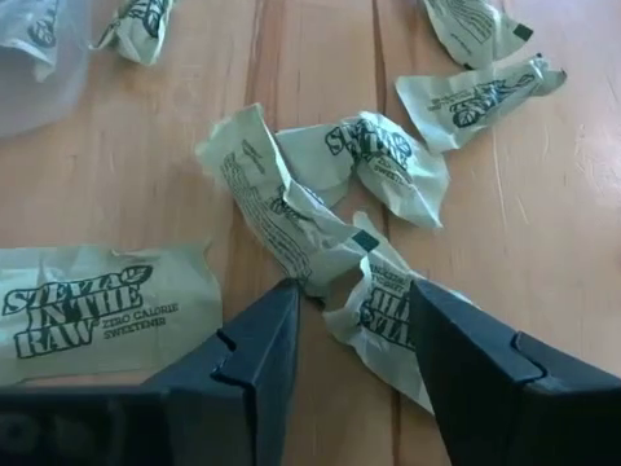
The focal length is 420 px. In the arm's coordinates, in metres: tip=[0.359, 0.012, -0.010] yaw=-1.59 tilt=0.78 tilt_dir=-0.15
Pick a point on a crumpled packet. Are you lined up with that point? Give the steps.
Crumpled packet: at (383, 304)
Going straight down, the gripper lands at: (364, 303)
Gap right in the picture ≈ 0.005 m
Gap up in the picture ≈ -0.001 m
Picture right, in the arm's axes = (cos(yaw), sin(yaw)) = (cos(-1.59), sin(-1.59)) = (-0.019, -1.000)
Picture up, in the arm's axes = (-sin(yaw), cos(yaw)) = (1.000, -0.019)
Move = gap right * picture right + gap up * picture up = 0.005 * (-0.019, -1.000) + (-0.001) * (1.000, -0.019) = (-0.001, -0.005) m
Target = tip + move = (0.359, 0.012) + (-0.001, -0.005) = (0.358, 0.007) m
Length of the move = sqrt((-0.001)^2 + (-0.005)^2) = 0.005 m
Lined up (within 0.02 m)? 0.005 < 0.02, so yes
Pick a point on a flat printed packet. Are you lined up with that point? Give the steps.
Flat printed packet: at (87, 311)
Going straight down, the gripper lands at: (364, 303)
Gap right in the picture ≈ -0.067 m
Gap up in the picture ≈ -0.005 m
Picture right, in the arm's axes = (cos(yaw), sin(yaw)) = (cos(-1.59), sin(-1.59)) = (-0.019, -1.000)
Picture up, in the arm's axes = (-sin(yaw), cos(yaw)) = (1.000, -0.019)
Move = gap right * picture right + gap up * picture up = -0.067 * (-0.019, -1.000) + (-0.005) * (1.000, -0.019) = (-0.004, 0.067) m
Target = tip + move = (0.359, 0.012) + (-0.004, 0.067) = (0.355, 0.079) m
Length of the move = sqrt((-0.004)^2 + 0.067^2) = 0.067 m
Lined up (within 0.02 m)? 0.067 >= 0.02, so no
